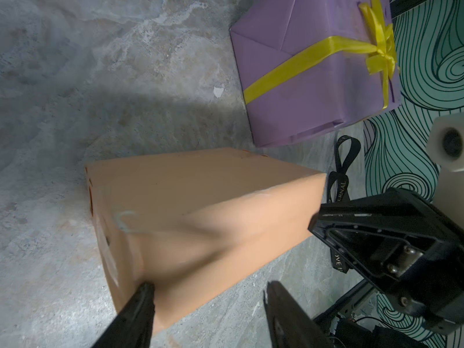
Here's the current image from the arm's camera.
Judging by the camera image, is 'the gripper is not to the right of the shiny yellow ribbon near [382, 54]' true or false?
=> true
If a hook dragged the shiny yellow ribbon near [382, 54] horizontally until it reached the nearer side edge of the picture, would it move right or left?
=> right
